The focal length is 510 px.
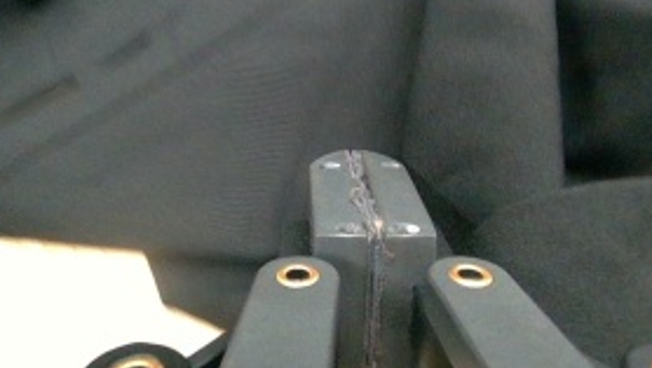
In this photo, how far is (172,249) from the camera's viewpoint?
0.481 feet

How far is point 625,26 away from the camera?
0.162m

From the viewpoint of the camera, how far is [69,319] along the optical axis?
0.137 m

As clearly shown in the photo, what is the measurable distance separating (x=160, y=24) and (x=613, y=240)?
0.155 metres

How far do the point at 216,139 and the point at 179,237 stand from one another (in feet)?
0.114

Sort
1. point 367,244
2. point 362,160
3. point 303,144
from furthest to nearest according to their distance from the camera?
1. point 303,144
2. point 362,160
3. point 367,244

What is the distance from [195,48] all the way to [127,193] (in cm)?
5.5

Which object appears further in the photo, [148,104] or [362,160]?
[148,104]

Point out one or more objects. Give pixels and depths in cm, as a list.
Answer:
- trousers (202, 104): 16.8 cm

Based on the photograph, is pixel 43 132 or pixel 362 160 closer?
pixel 362 160

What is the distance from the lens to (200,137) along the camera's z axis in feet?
0.540

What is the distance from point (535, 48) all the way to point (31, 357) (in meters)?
0.162

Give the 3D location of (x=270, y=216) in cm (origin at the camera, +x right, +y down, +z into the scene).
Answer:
(-1.6, 0.9, 14.5)

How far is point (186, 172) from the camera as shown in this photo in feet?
0.529

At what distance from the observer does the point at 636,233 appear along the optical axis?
11.5 centimetres

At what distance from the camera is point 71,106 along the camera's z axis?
0.554 ft

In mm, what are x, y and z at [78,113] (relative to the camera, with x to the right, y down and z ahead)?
(-83, -24, 168)

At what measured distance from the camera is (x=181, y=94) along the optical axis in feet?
0.556
